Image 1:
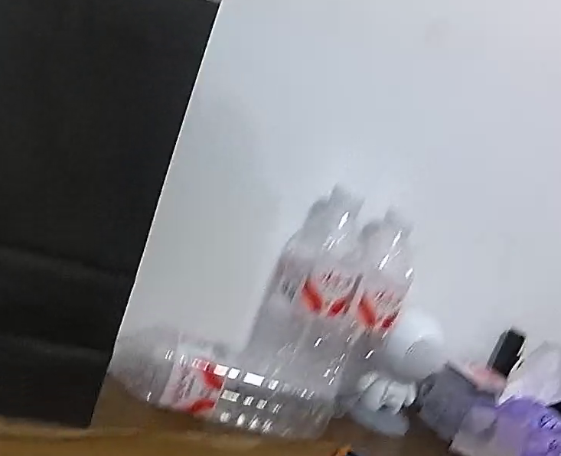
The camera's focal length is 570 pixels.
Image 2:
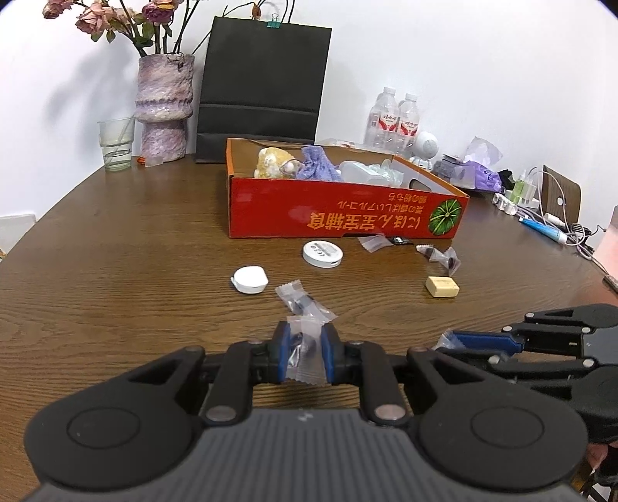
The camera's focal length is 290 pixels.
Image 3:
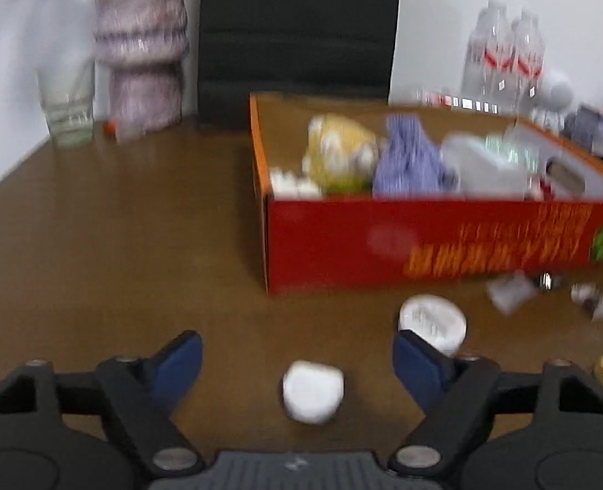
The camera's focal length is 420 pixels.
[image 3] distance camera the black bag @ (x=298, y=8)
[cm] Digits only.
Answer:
46.3
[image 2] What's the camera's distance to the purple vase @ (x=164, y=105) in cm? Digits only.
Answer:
47.3
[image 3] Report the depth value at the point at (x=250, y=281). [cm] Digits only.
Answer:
27.0
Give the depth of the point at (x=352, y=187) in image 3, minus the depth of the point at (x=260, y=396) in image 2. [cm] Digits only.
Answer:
15.2
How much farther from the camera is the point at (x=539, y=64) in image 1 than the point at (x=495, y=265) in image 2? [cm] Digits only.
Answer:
30.3
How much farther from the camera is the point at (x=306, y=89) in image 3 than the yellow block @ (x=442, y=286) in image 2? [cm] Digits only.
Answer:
25.1
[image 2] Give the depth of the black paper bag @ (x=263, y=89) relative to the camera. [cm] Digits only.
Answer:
51.9
